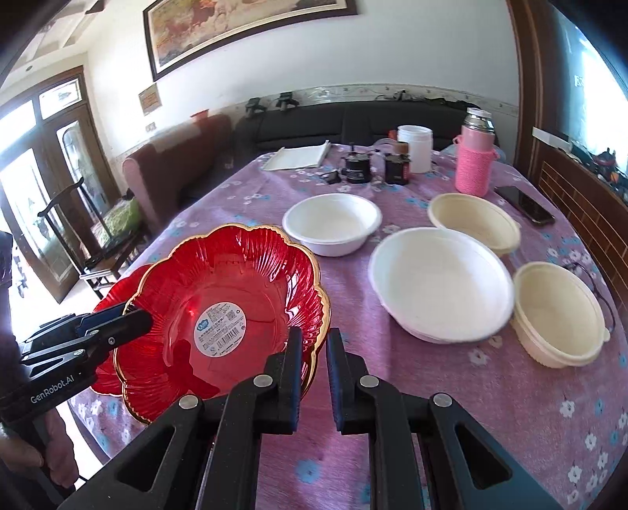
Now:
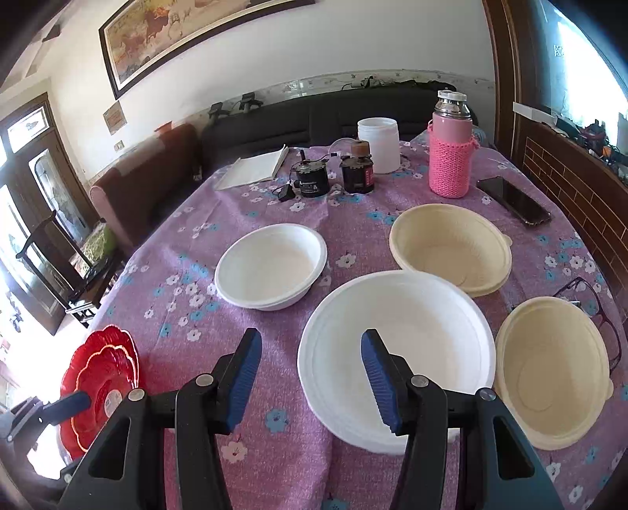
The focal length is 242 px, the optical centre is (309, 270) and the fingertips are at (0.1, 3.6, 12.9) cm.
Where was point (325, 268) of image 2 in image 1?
[377, 228]
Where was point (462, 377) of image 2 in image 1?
[487, 304]
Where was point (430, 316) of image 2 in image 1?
[461, 262]
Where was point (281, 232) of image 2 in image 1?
[339, 198]
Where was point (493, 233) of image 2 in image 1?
[506, 219]
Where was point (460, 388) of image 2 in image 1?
[487, 313]
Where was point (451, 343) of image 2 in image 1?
[478, 281]
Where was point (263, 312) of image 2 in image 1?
[323, 257]
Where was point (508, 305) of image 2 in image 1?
[516, 268]
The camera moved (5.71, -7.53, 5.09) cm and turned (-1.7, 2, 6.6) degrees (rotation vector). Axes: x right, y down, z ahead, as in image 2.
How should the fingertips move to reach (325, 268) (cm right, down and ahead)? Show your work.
In image 1: (377, 228)
Lens distortion: small
Corrected for the turn = (377, 228) rotated by (1.7, -2, -6.6) degrees = (363, 214)
Parallax in y = 214 - 268 = -54 px
Pixels from centre = 214 - 270 = -56 px
Depth = (focal length · move down - pixels from centre · move ahead) / parallax = (242 · (-7.53) - (-56) · 5.09) / (-54) = (-1822.26 - (-285.04)) / (-54) = -1537.22 / (-54) = 28.5 cm
Right of the camera = (x - centre x) · depth / focal length = (325 - 309) · 28.5 / 242 = 1.9 cm
Down from the camera = (y - centre y) · depth / focal length = (268 - 270) · 28.5 / 242 = -0.2 cm
From the fingertips = (right, down, depth) - fingertips = (1.9, -0.2, 28.5) - (0.1, 3.6, 12.9) = (1.8, -3.8, 15.6) cm
Would closing now pinch that exact spot? no
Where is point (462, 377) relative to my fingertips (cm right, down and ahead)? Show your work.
In image 1: (487, 304)
Lens distortion: too large to triangulate
Depth ≈ 15.0 cm
Right of the camera ≈ 12.2 cm
Down from the camera ≈ 8.5 cm
From the fingertips = (right, down, depth) - fingertips = (12.2, 8.5, 15.0) - (0.1, 3.6, 12.9) = (12.1, 4.9, 2.1) cm
Would closing now pinch that exact spot? no
